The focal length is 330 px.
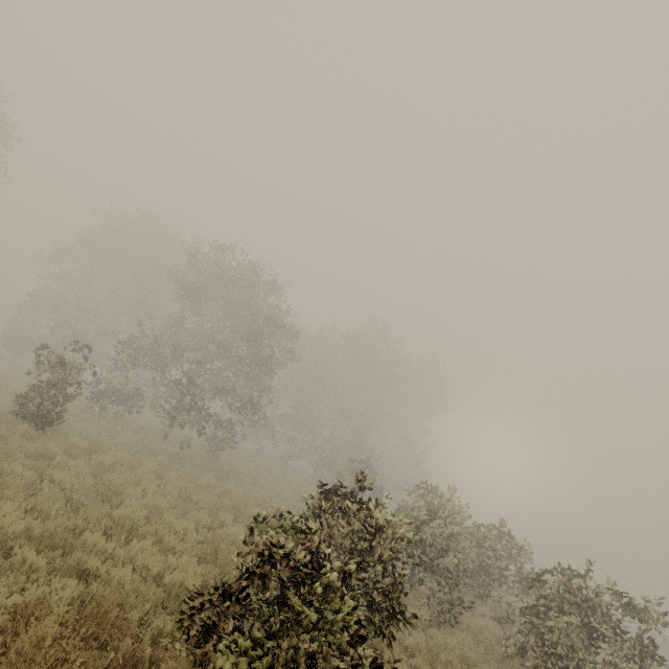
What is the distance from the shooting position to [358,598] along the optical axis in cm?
542

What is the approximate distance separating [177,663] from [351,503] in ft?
8.63

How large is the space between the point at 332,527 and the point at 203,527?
5.05 metres

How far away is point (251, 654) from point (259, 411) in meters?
17.0

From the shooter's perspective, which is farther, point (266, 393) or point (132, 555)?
point (266, 393)

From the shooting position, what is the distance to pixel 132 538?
6.75 meters

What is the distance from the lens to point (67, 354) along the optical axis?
23.7m

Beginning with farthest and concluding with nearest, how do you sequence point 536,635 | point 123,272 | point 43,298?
point 123,272, point 43,298, point 536,635

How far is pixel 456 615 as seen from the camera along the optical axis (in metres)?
8.73

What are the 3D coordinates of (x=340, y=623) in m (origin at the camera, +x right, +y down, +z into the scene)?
(0.05, 2.73, 3.16)

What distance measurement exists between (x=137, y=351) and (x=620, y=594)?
792 inches

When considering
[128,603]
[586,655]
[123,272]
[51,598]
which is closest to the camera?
[51,598]

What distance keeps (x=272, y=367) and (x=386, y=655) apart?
13.7 metres

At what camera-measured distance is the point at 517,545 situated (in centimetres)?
1152

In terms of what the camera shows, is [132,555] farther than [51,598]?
Yes

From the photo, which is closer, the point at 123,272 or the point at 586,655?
the point at 586,655

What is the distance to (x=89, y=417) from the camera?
16.9 metres

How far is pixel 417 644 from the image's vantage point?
7.13 m

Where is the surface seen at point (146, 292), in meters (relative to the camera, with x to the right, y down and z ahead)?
(-14.98, -3.38, 26.70)

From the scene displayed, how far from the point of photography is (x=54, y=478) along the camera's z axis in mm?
7613

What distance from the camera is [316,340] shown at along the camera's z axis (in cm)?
3441

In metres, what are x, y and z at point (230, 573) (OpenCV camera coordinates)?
(-2.16, 4.97, 6.96)

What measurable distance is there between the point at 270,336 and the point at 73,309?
21063 mm
